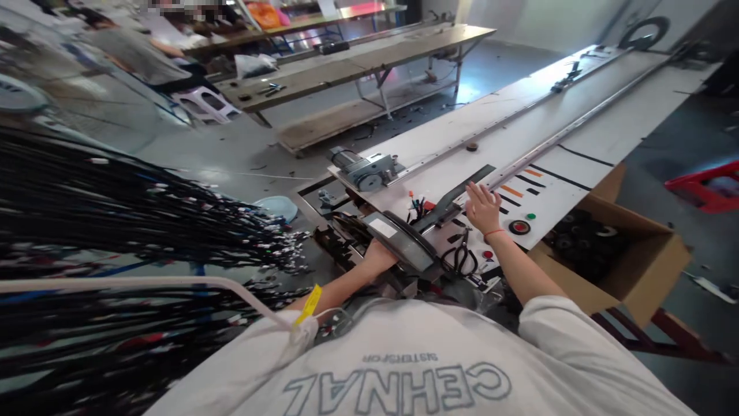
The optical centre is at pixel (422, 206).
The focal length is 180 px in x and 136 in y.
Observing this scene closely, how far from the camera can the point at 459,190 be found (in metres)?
0.466

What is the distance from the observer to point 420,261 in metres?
0.396

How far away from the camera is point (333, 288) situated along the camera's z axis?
13.11 inches

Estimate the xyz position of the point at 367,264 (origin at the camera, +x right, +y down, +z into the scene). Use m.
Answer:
(-0.123, 0.173, 0.409)

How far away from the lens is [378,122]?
232.3 centimetres

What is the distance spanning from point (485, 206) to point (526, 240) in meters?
0.229

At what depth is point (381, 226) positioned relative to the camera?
1.293ft

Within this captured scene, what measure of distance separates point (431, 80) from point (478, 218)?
2.897m

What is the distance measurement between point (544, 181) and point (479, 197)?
0.412 meters

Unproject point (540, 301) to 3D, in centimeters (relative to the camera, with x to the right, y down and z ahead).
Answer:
(19.8, 21.2, 30.7)

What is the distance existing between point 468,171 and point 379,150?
411mm

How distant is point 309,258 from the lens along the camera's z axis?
1.455 meters

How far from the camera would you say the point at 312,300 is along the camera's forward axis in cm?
16.6

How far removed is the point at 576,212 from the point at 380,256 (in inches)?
40.69

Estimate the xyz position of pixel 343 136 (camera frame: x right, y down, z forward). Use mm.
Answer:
(-1033, -1200, 2393)

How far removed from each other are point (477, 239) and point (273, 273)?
1.710 metres

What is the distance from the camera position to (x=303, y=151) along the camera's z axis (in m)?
2.367

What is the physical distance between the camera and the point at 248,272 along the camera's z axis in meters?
1.430
